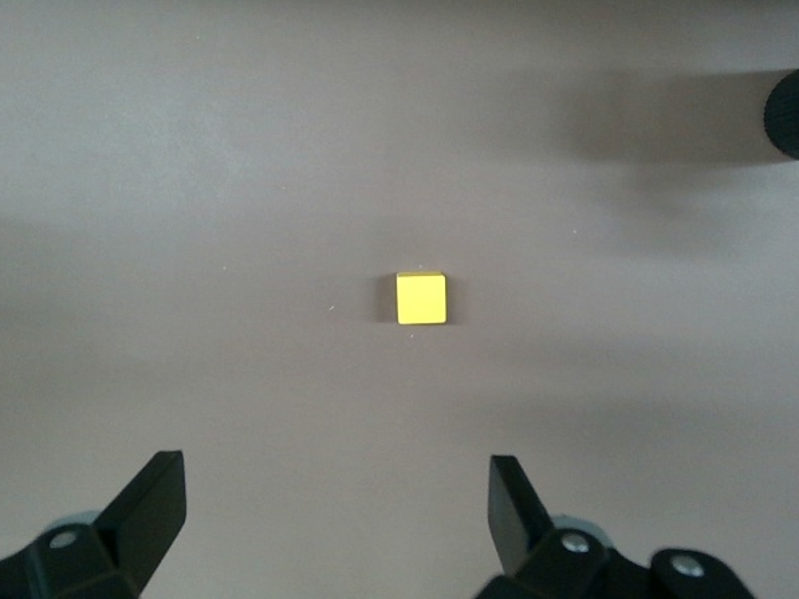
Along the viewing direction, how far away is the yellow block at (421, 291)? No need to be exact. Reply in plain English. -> It's 0.55 metres away.
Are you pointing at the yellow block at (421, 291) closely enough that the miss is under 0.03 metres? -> no
